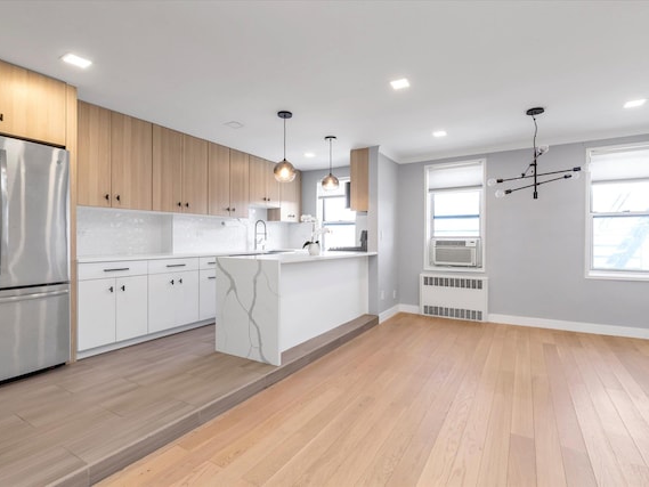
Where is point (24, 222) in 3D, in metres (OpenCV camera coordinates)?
(-2.53, -0.17, 2.85)

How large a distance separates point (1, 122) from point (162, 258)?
1.81 m

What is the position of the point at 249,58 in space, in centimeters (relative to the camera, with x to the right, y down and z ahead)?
(-60, -148, 261)

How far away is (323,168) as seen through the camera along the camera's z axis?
6375 millimetres

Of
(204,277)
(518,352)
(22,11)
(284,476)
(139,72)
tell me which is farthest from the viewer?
(204,277)

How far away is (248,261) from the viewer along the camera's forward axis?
3.19 metres

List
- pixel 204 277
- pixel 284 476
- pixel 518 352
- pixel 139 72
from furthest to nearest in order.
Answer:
pixel 204 277 → pixel 518 352 → pixel 139 72 → pixel 284 476

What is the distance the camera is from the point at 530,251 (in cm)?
465

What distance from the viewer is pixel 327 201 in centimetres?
651

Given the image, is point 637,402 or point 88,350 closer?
point 637,402

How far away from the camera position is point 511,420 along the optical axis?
2.25 metres

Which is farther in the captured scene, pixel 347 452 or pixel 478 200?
pixel 478 200

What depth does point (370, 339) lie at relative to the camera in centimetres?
416

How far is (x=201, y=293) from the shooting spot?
443 cm

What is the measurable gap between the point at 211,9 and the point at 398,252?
14.7 ft

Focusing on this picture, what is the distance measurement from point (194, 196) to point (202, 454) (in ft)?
11.2

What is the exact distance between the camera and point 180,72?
2.85 meters

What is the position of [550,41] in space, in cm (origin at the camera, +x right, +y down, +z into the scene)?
(164, -146, 226)

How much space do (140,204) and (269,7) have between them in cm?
285

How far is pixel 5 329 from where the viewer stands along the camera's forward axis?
2.74m

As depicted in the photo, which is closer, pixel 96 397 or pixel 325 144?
pixel 96 397

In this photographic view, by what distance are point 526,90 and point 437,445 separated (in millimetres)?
3183

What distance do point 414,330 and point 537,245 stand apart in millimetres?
2211
